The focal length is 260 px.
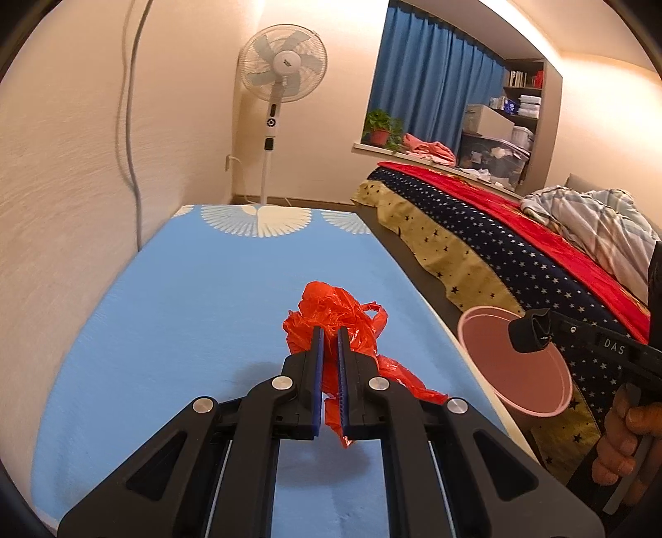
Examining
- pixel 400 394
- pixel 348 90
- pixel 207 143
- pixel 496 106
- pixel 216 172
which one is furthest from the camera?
pixel 496 106

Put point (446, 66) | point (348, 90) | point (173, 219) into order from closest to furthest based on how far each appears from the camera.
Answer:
point (173, 219) < point (348, 90) < point (446, 66)

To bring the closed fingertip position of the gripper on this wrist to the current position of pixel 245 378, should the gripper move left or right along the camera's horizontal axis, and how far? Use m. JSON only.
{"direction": "left", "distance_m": 0.081}

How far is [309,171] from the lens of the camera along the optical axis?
60.87 inches

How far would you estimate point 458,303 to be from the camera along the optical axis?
58.6 cm

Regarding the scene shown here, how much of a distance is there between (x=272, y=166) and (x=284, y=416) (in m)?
1.598

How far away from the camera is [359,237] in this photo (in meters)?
0.543

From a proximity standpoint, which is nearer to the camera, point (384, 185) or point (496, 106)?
point (384, 185)

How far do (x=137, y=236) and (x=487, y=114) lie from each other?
2.794 m

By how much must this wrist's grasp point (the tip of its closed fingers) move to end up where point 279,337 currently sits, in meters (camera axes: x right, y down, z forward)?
(-0.058, 0.040, 0.144)

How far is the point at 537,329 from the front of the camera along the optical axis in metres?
0.156

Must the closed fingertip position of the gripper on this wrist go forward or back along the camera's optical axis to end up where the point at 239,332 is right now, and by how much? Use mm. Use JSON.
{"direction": "forward", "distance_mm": 137}

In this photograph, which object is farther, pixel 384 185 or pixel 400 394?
pixel 384 185

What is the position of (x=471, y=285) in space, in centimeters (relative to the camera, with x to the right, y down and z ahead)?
(33.9, 3.6, 55.3)

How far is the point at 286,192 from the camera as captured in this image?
62.34 inches

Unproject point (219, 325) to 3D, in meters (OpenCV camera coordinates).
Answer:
(-0.128, 0.063, 0.270)

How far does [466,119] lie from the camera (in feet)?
6.672

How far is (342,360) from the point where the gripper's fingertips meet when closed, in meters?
0.037

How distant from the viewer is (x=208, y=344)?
243mm

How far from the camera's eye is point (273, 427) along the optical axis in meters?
0.060

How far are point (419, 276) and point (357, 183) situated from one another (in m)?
1.081

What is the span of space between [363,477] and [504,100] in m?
3.257

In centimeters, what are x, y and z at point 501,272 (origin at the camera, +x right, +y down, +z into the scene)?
(37.5, 0.4, 47.4)

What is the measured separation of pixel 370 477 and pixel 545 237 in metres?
0.612

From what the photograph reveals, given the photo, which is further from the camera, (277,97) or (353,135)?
(353,135)

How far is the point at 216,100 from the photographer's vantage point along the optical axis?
27.29 inches

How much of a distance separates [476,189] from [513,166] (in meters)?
1.525
